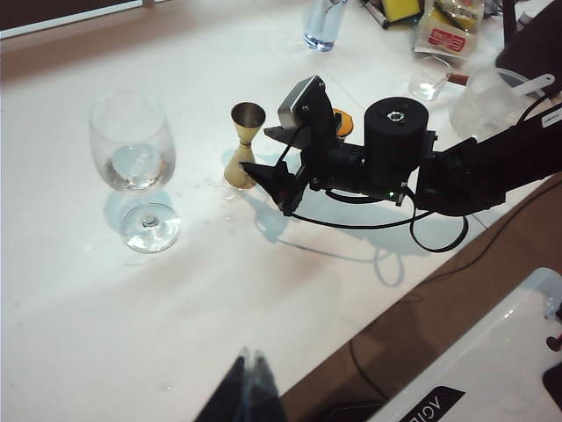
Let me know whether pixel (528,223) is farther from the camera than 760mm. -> Yes.
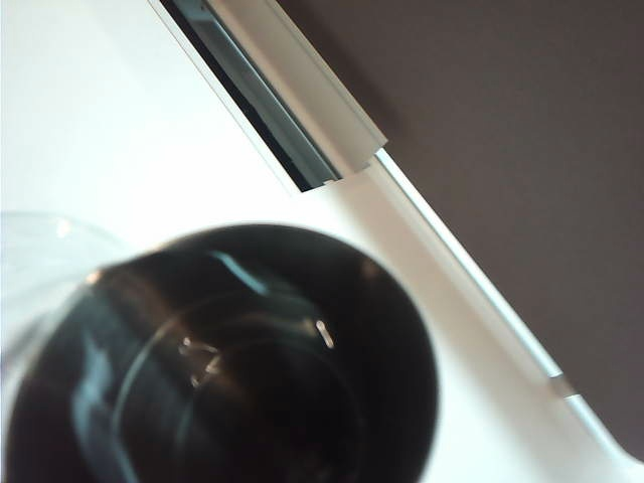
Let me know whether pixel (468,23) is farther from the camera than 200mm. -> Yes.
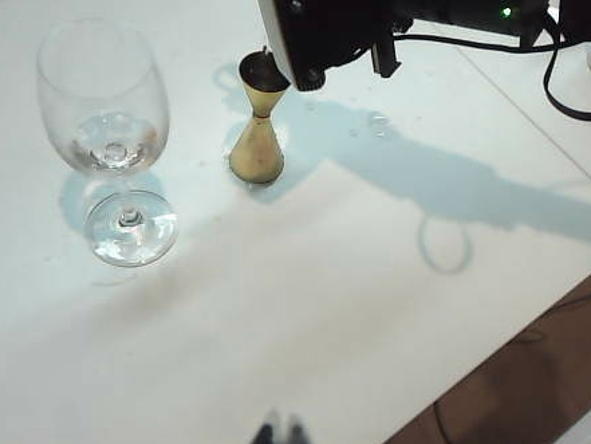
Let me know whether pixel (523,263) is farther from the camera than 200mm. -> Yes.
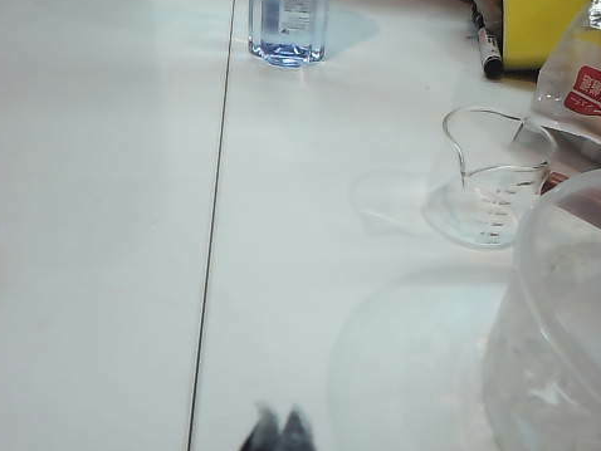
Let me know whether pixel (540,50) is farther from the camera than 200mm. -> Yes.
